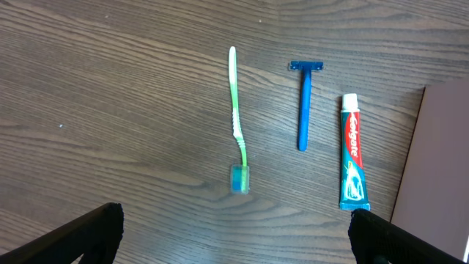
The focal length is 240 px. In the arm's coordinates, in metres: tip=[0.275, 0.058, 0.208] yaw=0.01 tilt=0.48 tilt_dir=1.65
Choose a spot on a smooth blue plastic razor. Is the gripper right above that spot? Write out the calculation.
Smooth blue plastic razor: at (306, 66)
Spot straight below the gripper: (240, 162)
Error right in the picture ≈ 0.082 m
Error up in the picture ≈ 0.122 m
Picture right, in the arm's axes = (cos(yaw), sin(yaw)) = (cos(0.01), sin(0.01)) = (1.000, 0.010)
Picture up, in the arm's axes = (-sin(yaw), cos(yaw)) = (-0.010, 1.000)
Move = error right × picture right + error up × picture up = 0.082 × (1.000, 0.010) + 0.122 × (-0.010, 1.000) = (0.081, 0.123) m
Target = tip + move = (0.275, 0.058) + (0.081, 0.123) = (0.356, 0.181) m
Distance to move = √(0.081² + 0.123²) = 0.147 m
Lined up (within 0.02 m)? 0.147 ≥ 0.02, so no
